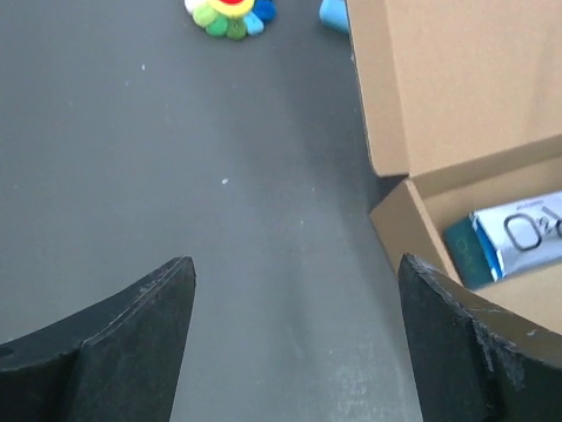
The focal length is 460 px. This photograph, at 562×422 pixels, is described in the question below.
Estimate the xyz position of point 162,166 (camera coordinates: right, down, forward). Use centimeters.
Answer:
(-8.0, -3.0, 31.2)

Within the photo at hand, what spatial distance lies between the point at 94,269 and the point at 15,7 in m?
0.206

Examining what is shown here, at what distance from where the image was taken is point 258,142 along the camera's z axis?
0.333 meters

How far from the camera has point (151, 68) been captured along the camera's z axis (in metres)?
0.337

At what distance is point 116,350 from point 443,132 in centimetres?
24.6

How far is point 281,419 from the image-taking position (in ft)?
0.884

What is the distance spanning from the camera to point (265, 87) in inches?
13.86

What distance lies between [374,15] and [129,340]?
0.217 metres

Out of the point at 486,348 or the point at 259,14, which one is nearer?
the point at 486,348

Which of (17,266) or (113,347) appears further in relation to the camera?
(17,266)

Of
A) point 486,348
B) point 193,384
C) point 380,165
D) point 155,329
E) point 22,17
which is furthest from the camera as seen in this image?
point 22,17

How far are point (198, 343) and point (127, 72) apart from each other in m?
0.198

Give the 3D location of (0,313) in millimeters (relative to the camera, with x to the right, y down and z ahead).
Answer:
(-158, 58, 260)

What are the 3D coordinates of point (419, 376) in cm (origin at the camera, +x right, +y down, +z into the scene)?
(3.8, 4.6, 12.6)

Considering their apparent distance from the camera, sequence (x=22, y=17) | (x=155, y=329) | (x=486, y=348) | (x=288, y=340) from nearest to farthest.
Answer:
(x=486, y=348) → (x=155, y=329) → (x=288, y=340) → (x=22, y=17)

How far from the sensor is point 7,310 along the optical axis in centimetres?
26.1

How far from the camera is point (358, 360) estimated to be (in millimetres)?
292

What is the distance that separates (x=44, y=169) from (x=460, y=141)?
26.5 cm

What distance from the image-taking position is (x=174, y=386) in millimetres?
130

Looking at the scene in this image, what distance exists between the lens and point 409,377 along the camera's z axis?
294 mm

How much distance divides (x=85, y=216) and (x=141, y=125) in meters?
0.075

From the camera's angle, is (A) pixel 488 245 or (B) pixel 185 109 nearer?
(A) pixel 488 245

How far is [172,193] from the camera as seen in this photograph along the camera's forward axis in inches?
12.06
